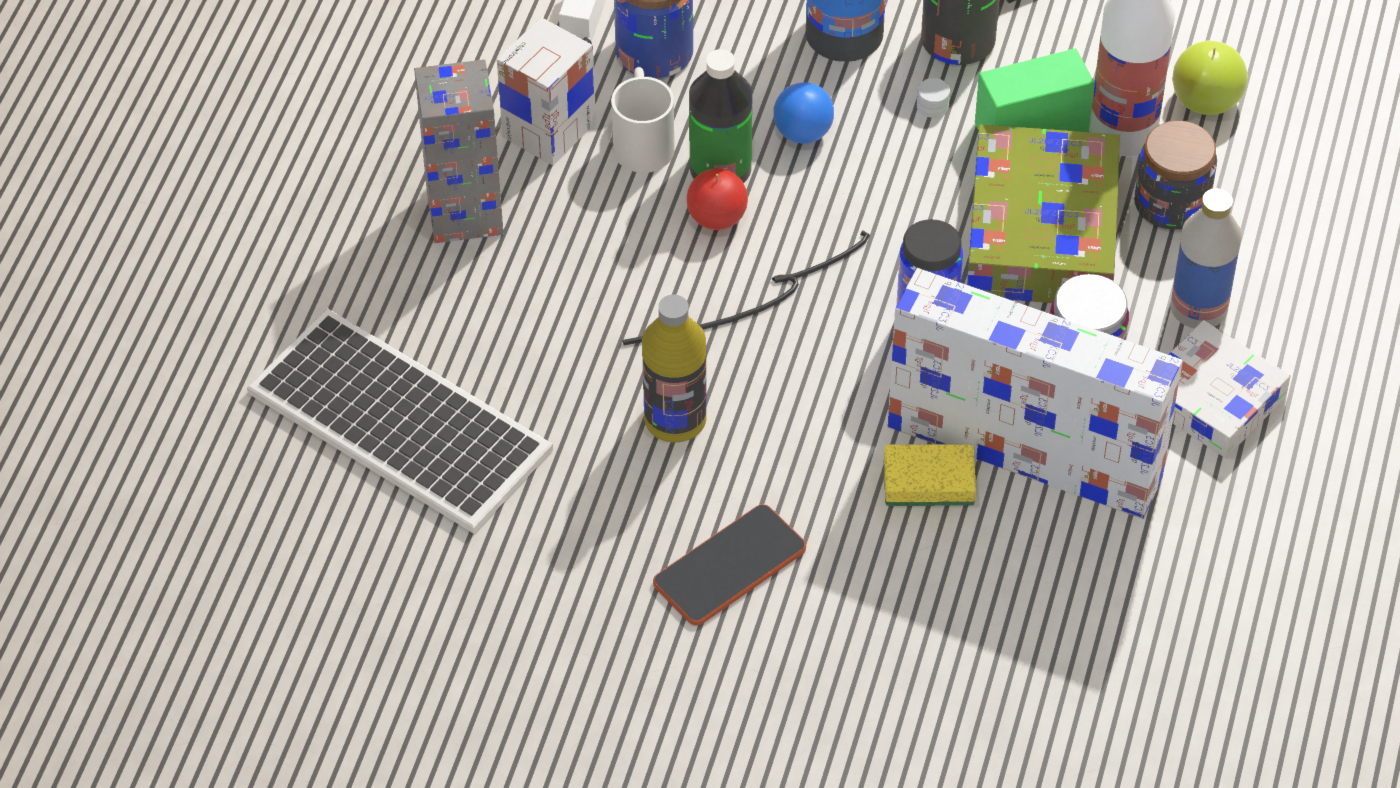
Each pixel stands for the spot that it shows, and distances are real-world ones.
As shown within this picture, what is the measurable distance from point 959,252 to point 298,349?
69.6 cm

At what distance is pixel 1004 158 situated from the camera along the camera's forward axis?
148.57 inches

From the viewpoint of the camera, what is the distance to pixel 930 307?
3.472m

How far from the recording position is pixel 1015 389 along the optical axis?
3.487m

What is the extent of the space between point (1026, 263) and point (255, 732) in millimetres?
943

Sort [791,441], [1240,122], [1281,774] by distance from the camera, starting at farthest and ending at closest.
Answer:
[1240,122] > [791,441] > [1281,774]

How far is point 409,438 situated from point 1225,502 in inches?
32.84

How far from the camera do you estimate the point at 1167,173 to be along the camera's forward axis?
3.716 m

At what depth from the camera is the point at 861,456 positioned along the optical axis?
3.607m

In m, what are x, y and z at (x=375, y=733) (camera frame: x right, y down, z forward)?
(-0.314, 0.329, 3.410)

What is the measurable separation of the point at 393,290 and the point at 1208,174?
2.867 feet

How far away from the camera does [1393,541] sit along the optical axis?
3.540 metres

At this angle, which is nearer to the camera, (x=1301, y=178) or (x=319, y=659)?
(x=319, y=659)

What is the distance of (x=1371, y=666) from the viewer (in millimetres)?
3451

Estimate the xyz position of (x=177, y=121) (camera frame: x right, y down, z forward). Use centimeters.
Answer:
(-57.7, -30.1, 388.8)

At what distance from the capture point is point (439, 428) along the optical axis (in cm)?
361.3

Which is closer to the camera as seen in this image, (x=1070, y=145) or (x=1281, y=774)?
(x=1281, y=774)
